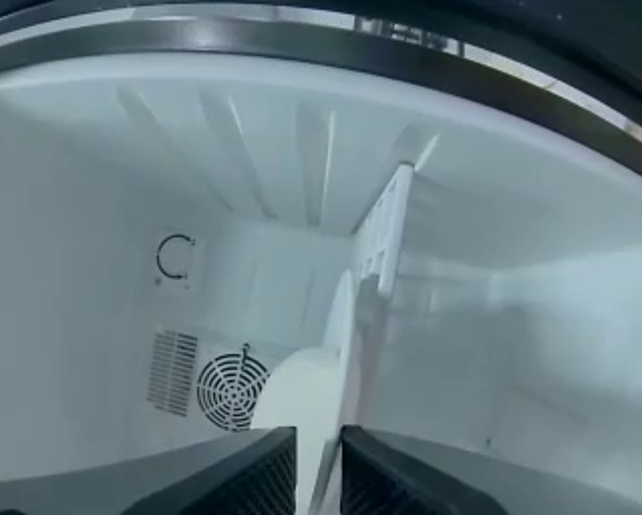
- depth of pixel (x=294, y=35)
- 9.0 centimeters
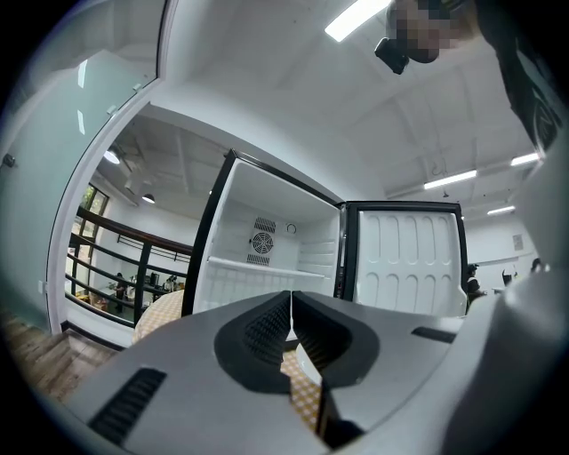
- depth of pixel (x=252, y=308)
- 7.5 centimeters
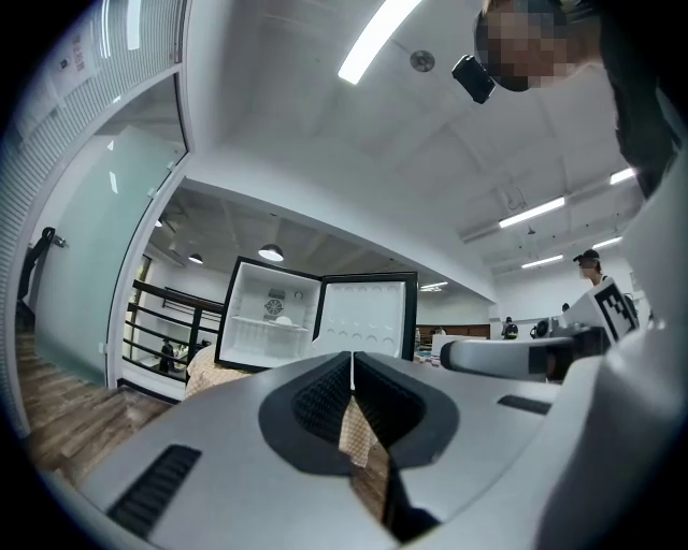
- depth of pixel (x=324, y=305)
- 66.0 centimeters
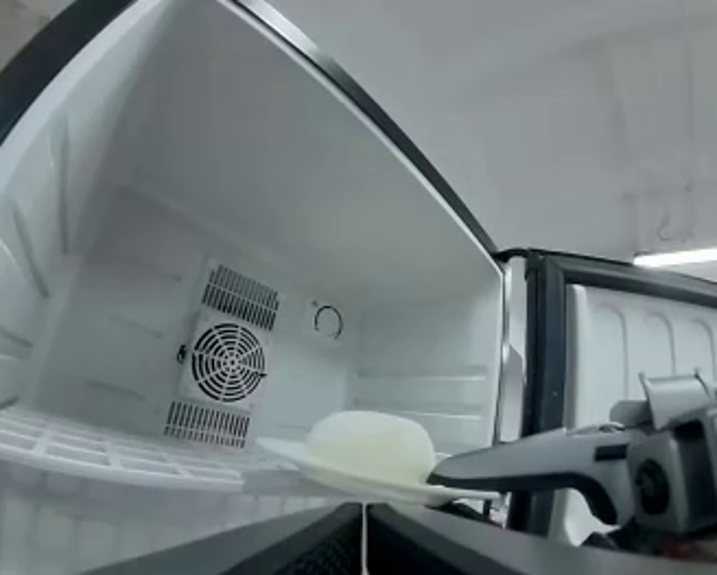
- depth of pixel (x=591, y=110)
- 228.9 centimeters
